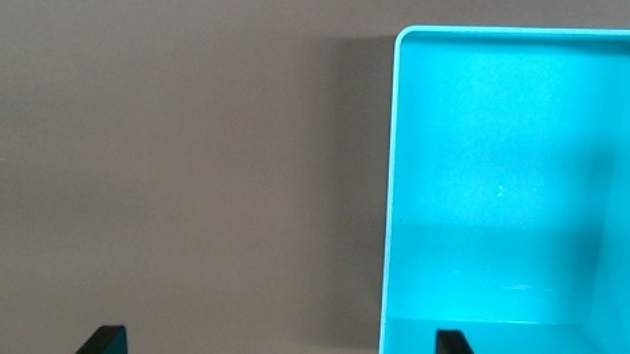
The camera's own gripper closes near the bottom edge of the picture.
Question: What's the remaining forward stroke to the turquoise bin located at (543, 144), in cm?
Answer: 34.6

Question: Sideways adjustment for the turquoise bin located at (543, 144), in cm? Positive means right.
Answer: 23.1

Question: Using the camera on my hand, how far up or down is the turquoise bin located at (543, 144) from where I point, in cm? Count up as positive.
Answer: 2.5

